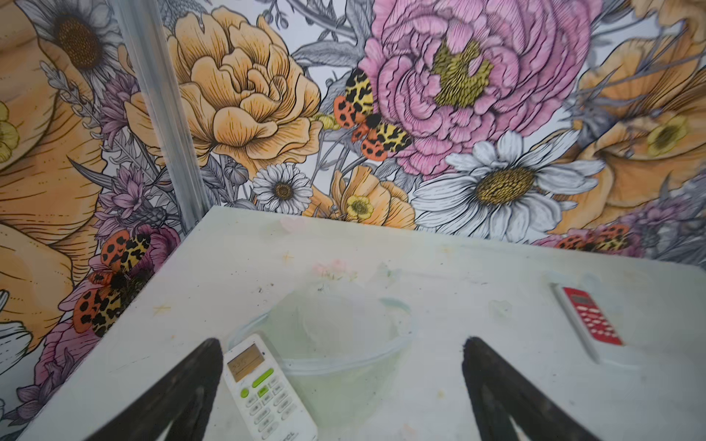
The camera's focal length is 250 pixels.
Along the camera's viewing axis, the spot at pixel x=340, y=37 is 37.9 cm out.
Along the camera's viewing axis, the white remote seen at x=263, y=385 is 30.2 cm out.
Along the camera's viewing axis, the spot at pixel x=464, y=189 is 50.3 cm out.
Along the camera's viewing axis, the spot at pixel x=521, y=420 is 6.9 cm out.
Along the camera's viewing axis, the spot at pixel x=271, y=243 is 49.2 cm out.
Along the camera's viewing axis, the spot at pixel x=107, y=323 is 37.6 cm out.
